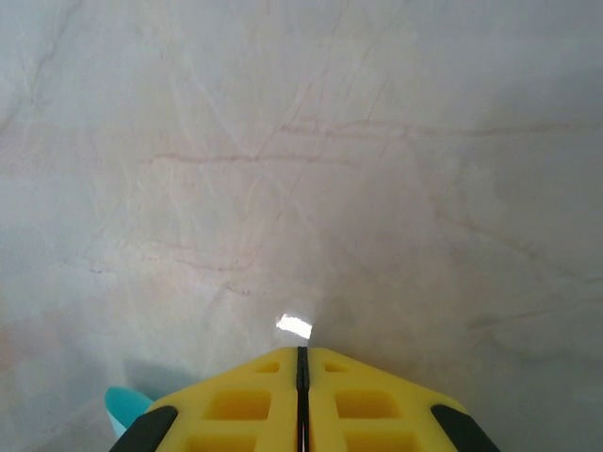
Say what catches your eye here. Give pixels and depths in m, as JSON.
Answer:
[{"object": "paper plane", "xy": [123, 405], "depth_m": 0.134}]

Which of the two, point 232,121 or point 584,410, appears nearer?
point 584,410

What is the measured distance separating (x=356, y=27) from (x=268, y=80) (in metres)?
0.023

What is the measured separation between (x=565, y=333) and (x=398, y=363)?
0.106 feet

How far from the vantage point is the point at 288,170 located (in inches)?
3.43

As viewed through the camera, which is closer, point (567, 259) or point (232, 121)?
point (567, 259)

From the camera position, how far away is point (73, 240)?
14.7 centimetres

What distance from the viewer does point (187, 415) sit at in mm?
61

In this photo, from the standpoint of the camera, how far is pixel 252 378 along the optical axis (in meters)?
0.073

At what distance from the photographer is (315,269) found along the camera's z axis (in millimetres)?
89

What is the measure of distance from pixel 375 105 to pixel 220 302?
0.069 m

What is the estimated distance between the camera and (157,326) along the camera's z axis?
0.128 meters

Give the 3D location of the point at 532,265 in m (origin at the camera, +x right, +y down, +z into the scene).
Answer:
(0.041, 0.007, 0.064)

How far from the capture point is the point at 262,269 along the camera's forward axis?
9.7 cm

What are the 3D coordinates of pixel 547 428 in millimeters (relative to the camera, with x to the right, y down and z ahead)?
(47, 38, 68)

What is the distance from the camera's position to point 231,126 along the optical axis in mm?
94

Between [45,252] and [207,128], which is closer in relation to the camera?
[207,128]
